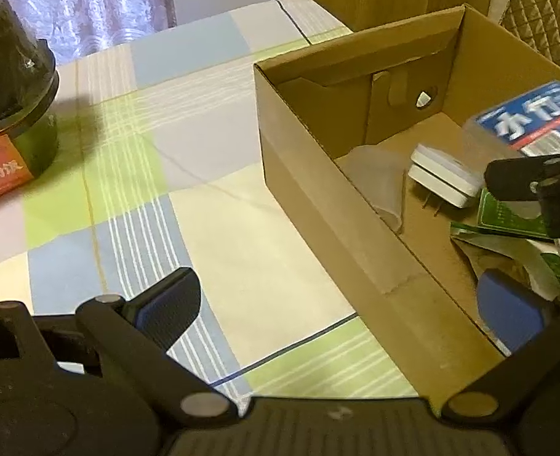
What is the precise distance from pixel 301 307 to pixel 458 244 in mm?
131

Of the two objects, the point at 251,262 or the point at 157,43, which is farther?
the point at 157,43

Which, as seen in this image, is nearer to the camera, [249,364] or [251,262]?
[249,364]

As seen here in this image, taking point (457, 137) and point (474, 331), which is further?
point (457, 137)

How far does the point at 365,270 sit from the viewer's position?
0.272 meters

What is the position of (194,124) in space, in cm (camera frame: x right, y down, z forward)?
(-8.9, -10.3, 45.5)

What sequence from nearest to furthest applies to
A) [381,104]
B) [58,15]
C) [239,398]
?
[239,398], [381,104], [58,15]

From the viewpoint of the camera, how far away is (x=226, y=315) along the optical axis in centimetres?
33.5

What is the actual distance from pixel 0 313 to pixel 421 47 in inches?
14.38

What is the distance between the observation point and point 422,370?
26.3 cm

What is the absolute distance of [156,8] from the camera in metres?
1.343

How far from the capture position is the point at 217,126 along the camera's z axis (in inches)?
17.82

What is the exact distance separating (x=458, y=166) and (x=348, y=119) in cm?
10.4

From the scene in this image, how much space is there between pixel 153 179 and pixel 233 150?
8.1 centimetres

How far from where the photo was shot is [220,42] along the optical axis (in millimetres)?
544

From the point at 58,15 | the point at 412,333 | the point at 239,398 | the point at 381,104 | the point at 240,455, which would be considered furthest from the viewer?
the point at 58,15

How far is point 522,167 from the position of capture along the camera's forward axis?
0.170 m

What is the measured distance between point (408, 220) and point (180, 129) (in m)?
0.242

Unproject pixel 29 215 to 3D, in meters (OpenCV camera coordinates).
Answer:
(-0.238, -0.003, 0.391)

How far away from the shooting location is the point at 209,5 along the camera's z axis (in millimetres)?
981

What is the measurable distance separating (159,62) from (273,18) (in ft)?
0.558

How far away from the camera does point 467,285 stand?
0.336m

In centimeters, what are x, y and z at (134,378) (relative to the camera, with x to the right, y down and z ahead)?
(-2.5, 2.6, 7.2)
